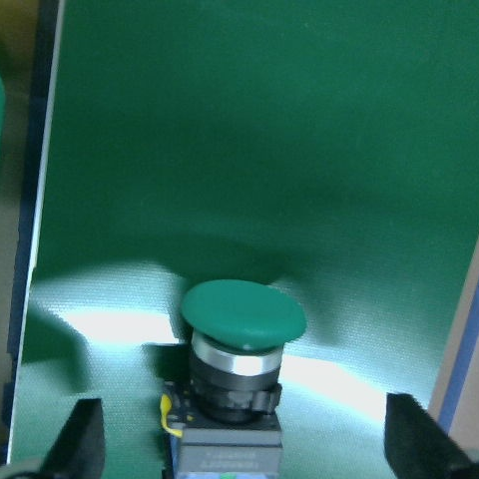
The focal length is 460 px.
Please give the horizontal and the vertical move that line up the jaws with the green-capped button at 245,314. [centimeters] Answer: 0.0 to the right; 3.7 up
